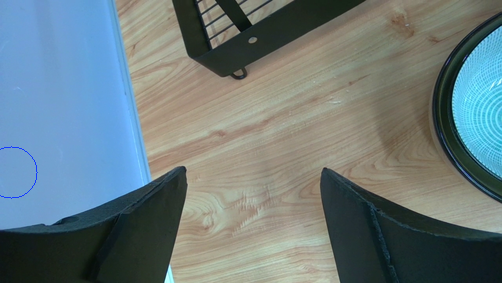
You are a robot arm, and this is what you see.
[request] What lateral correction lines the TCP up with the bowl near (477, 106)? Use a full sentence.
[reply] The left/right gap between the gripper fingers and the bowl near (477, 106) measures 5.8 inches right.
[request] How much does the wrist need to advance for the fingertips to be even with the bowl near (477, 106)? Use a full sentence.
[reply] Along where the gripper points, the separation between its tips and the bowl near (477, 106) is 1.8 inches.
